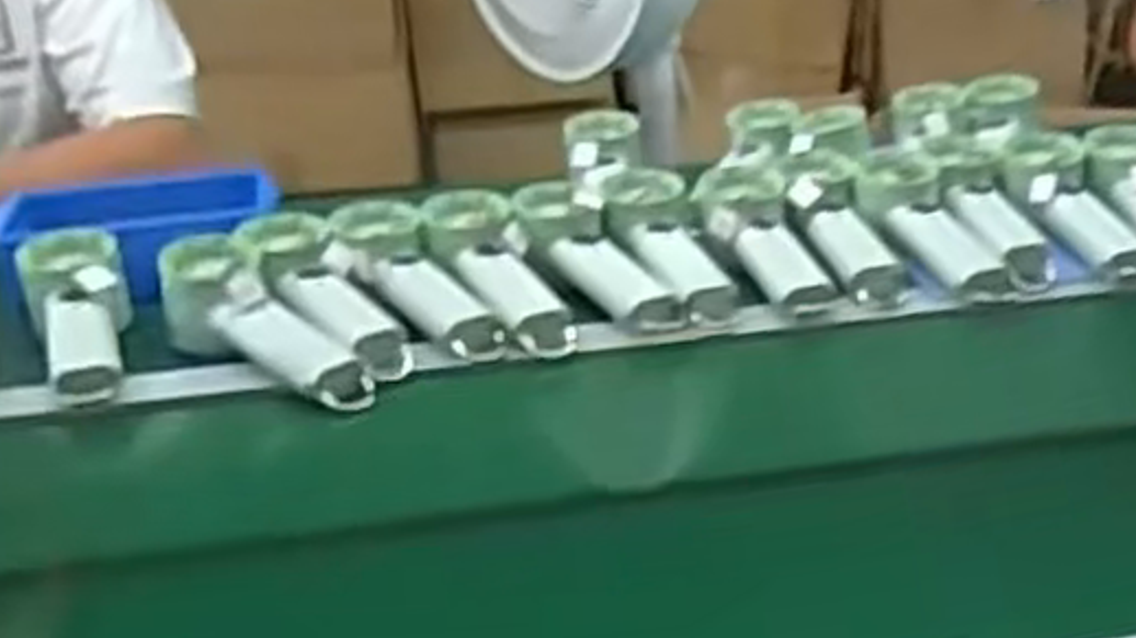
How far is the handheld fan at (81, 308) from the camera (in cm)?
103.6
